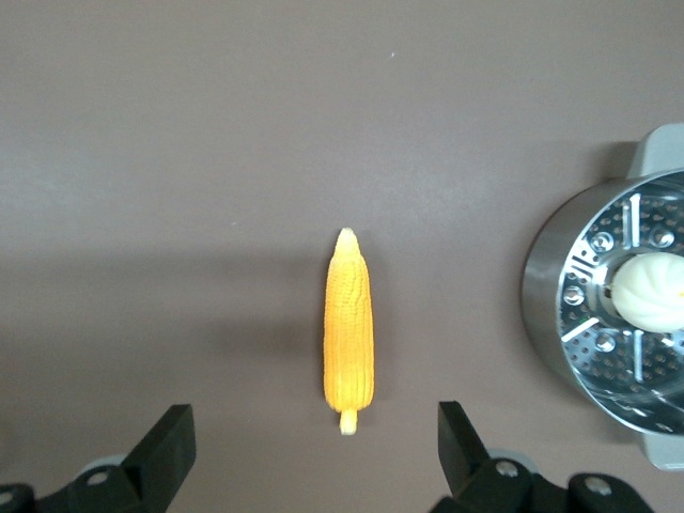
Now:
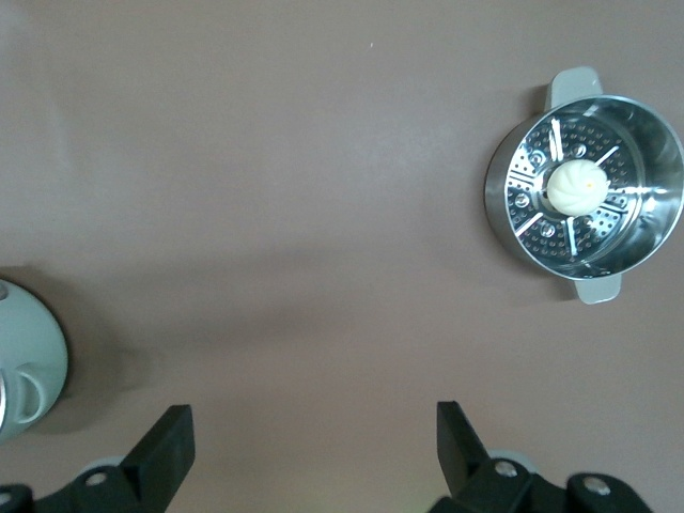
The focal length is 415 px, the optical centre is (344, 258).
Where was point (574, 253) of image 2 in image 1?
[639, 380]
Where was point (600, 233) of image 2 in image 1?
[679, 357]
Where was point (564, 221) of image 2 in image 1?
[630, 334]
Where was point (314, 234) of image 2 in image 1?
[277, 299]
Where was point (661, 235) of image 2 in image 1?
out of view
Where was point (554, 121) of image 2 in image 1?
[634, 193]
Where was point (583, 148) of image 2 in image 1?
[669, 236]
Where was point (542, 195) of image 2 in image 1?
[603, 292]
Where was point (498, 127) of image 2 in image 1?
[554, 191]
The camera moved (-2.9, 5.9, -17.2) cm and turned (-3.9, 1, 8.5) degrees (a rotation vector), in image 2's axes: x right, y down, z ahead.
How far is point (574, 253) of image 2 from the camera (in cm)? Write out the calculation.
Match in image 1: (639, 380)
Lens distortion: small
With the camera's turn undone = (639, 380) rotated by (3.9, -1, -8.5) degrees = (637, 306)
Disparity in x = 637 - 574 = 63 px
Pixels from centre = 637 - 344 = 293 px
Depth = (focal length · move right - pixels from centre · move ahead) / disparity = (415 · (-2.9) - 293 · (-17.2)) / 63 = (-1203.5 - (-5039.6)) / 63 = 3836.1 / 63 = 60.9 cm
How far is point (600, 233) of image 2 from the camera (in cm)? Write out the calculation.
Match in image 1: (679, 357)
Lens distortion: small
With the camera's turn undone = (679, 357) rotated by (3.9, -1, -8.5) degrees = (673, 278)
Disparity in x = 673 - 600 = 73 px
Pixels from centre = 673 - 344 = 329 px
Depth = (focal length · move right - pixels from centre · move ahead) / disparity = (415 · (-2.9) - 329 · (-17.2)) / 73 = (-1203.5 - (-5658.8)) / 73 = 4455.3 / 73 = 61.0 cm
